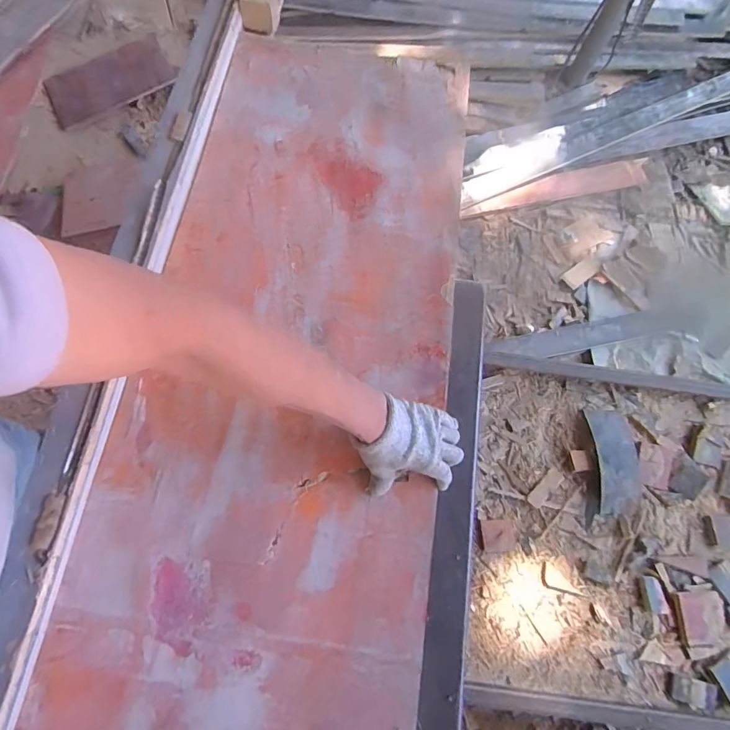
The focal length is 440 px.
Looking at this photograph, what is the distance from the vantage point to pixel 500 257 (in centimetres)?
149.7

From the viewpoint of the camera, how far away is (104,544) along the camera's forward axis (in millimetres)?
568

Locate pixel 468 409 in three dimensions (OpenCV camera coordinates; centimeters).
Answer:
(15.3, 6.5, 64.8)

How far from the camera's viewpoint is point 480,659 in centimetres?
60.1

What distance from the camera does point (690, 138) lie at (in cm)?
172.2

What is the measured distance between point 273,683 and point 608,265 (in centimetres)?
152.0

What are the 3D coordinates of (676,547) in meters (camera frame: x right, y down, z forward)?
(0.469, 0.275, 0.664)

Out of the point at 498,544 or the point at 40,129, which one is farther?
the point at 40,129

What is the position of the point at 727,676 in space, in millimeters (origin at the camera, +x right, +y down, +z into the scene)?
(492, 423, 598)

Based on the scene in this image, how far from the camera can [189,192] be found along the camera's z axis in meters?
0.747

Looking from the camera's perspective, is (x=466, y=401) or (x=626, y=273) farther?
(x=626, y=273)

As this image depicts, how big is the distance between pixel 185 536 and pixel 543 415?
1.849 ft

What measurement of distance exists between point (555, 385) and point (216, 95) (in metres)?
0.781

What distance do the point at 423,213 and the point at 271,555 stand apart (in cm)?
57.0

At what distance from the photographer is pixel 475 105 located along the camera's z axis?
168.4 cm

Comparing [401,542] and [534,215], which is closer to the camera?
[401,542]

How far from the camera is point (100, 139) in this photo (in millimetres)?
1738

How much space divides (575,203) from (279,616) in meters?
1.590

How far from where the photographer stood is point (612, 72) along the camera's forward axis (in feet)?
5.695

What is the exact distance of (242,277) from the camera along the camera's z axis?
692 mm

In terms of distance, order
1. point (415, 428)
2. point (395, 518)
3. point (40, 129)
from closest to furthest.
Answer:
point (415, 428) → point (395, 518) → point (40, 129)

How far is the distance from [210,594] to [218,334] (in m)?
0.410

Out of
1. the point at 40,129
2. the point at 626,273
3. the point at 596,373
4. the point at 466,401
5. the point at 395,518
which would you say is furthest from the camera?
the point at 40,129
